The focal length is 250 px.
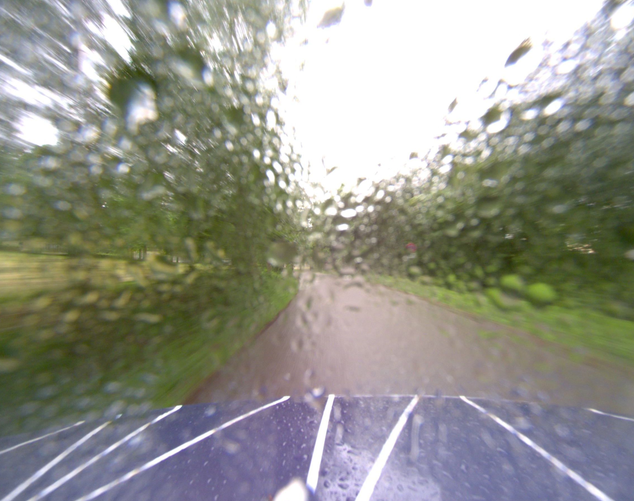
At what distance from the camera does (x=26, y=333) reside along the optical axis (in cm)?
516

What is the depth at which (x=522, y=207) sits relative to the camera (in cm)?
996

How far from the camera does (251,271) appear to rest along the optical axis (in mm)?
14796

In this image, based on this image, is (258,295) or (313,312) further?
(258,295)

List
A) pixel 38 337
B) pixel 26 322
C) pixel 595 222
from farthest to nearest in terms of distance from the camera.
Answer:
pixel 595 222 > pixel 26 322 > pixel 38 337

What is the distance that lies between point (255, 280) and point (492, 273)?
51.1 feet

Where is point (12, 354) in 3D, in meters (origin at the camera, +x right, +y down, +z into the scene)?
(-3.41, 1.17, 3.01)

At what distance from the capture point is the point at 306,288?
58.3 ft

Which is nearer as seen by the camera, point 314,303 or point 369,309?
point 369,309

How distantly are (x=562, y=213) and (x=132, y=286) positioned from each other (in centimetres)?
1563

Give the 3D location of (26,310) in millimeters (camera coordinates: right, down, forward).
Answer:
(-6952, 1471, 6491)

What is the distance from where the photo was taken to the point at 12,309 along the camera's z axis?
6500 mm

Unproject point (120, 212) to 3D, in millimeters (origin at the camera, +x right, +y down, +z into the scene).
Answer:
(-34151, -6473, 47223)

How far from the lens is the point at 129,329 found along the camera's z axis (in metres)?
5.94

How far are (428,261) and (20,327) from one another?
83.6ft

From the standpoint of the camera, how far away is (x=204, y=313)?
26.4 feet

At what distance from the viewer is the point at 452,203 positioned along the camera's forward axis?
15.0 metres

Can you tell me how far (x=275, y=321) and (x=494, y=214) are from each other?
32.4 ft

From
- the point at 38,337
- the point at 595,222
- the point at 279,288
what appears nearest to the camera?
the point at 38,337

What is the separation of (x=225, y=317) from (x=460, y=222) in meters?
15.6

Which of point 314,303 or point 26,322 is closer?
point 26,322

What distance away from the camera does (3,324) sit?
17.8 ft

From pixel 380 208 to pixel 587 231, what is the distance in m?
23.6
